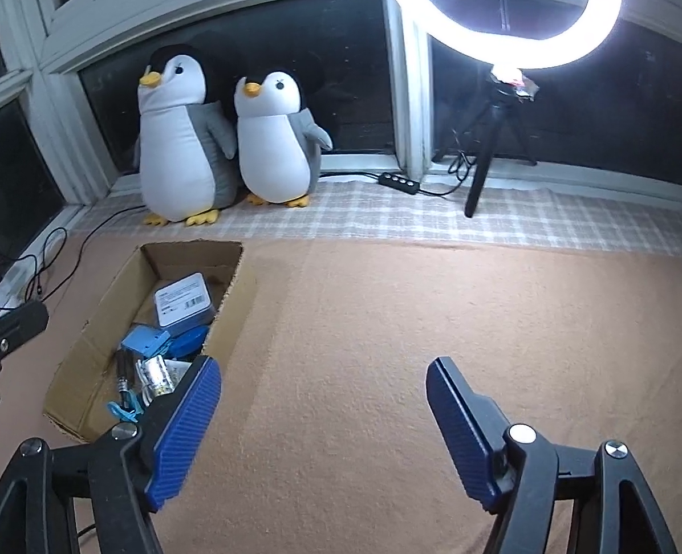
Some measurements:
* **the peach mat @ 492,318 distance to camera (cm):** 34.6
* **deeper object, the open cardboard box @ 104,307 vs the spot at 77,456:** open cardboard box @ 104,307
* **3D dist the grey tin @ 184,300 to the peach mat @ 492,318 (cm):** 33.8
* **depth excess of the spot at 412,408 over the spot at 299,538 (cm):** 7.2
